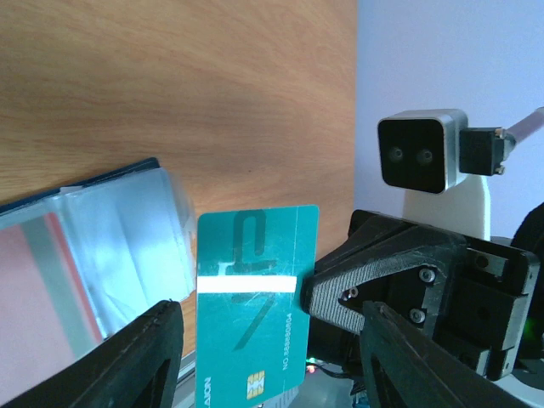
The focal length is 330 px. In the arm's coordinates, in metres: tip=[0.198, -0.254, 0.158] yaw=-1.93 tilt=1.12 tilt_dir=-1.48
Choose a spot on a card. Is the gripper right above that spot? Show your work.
Card: at (256, 297)
Going straight down, the gripper lands at: (21, 260)
Offset right in the image ≈ 0.027 m
Offset up in the image ≈ -0.006 m
Image right, in the arm's axes = (cos(yaw), sin(yaw)) = (cos(-1.93), sin(-1.93)) = (-0.352, -0.936)
Image up, in the arm's axes = (-sin(yaw), cos(yaw)) = (0.936, -0.352)
Move = offset right × image right + offset up × image up = 0.027 × (-0.352, -0.936) + (-0.006) × (0.936, -0.352) = (-0.015, -0.023) m
New position = tip + move = (0.198, -0.254) + (-0.015, -0.023) = (0.183, -0.277) m
Distance to move = √((-0.015)² + (-0.023)²) = 0.027 m
Lined up (within 0.02 m)? 0.027 ≥ 0.02, so no
